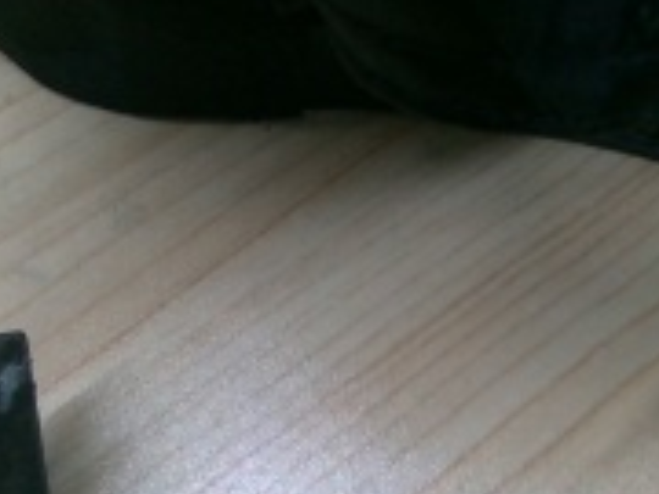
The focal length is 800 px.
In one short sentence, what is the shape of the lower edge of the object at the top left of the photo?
Its lower edge is curved and rounded.
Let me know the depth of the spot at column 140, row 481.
9.7 centimeters
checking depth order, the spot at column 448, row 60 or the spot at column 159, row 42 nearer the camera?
the spot at column 448, row 60
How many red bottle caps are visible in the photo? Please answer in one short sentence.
There are zero red bottle caps visible in the photo.
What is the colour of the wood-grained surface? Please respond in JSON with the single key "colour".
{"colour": "light brown"}
